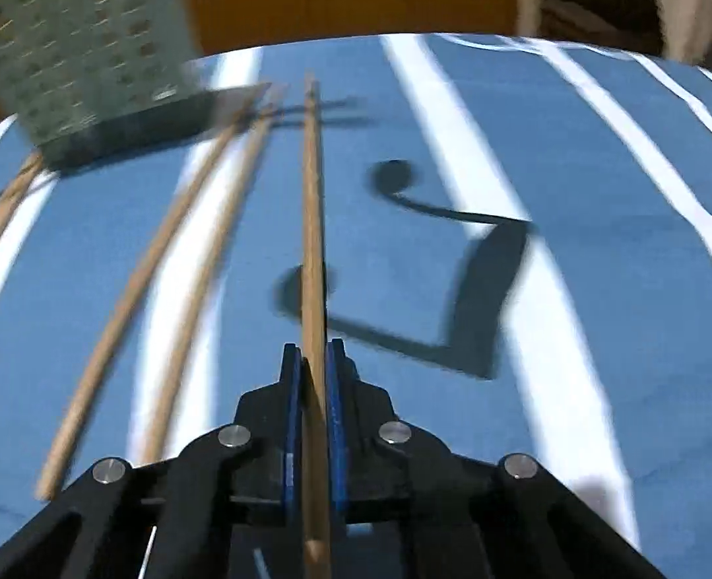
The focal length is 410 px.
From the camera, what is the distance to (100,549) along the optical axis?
4.4 centimetres

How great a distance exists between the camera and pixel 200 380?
132 millimetres

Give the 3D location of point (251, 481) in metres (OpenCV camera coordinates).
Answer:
(-0.019, 0.036, 0.069)

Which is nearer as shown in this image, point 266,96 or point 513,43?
point 266,96

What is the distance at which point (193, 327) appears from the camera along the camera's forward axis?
143 millimetres

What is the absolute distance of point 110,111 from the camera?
19.3cm

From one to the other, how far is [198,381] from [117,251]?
8.5 cm

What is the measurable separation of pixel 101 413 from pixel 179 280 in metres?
0.064

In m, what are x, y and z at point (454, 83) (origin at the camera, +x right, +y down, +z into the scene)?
(0.069, -0.135, 0.241)

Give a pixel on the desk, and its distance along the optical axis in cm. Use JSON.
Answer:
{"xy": [612, 287], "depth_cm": 14.7}

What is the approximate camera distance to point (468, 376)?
130 mm

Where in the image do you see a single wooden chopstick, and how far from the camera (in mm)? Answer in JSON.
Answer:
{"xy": [313, 247], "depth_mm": 158}

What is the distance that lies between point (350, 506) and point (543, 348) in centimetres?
9.7

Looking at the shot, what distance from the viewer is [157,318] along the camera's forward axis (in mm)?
146

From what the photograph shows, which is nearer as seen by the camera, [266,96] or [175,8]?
[175,8]

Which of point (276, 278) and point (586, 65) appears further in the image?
point (586, 65)

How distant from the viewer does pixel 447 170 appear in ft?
0.621

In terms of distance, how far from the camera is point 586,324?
5.44 inches

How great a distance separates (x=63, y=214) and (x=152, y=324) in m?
0.112

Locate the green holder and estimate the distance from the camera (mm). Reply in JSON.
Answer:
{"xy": [78, 43], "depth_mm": 151}
